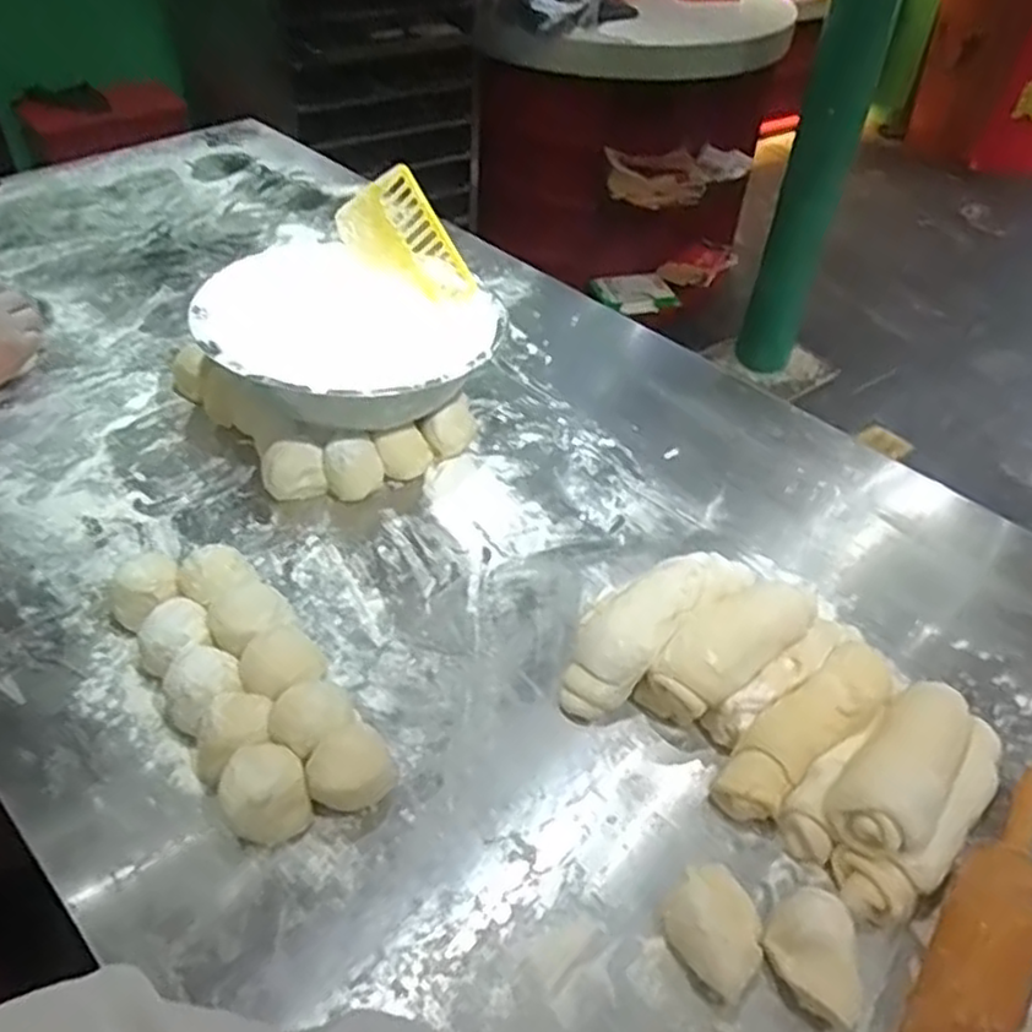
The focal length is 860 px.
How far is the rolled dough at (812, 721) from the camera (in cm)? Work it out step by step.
Opposite edges: (721, 810), (879, 652)
Actual size ≈ 15.9 cm
Size in pixels = sqrt((879 - 721)^2 + (810 - 652)^2) = 223 px
Distance = focal length * actual size / size in pixels = 860 * 15.9 / 223 = 61.3 cm
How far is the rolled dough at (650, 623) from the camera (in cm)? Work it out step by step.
Opposite edges: (561, 708), (724, 557)
Actual size ≈ 16.9 cm
Size in pixels = sqrt((724 - 561)^2 + (708 - 557)^2) = 222 px
Distance = focal length * actual size / size in pixels = 860 * 16.9 / 222 = 65.5 cm
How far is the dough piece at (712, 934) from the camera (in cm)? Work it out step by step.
Opposite edges: (679, 882), (754, 976)
Actual size ≈ 7.2 cm
Size in pixels = sqrt((754 - 679)^2 + (976 - 882)^2) = 120 px
Distance = focal length * actual size / size in pixels = 860 * 7.2 / 120 = 51.6 cm
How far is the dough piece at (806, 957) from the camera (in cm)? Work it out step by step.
Opposite edges: (777, 904), (856, 1022)
Actual size ≈ 8.3 cm
Size in pixels = sqrt((856 - 777)^2 + (1022 - 904)^2) = 142 px
Distance = focal length * actual size / size in pixels = 860 * 8.3 / 142 = 50.3 cm
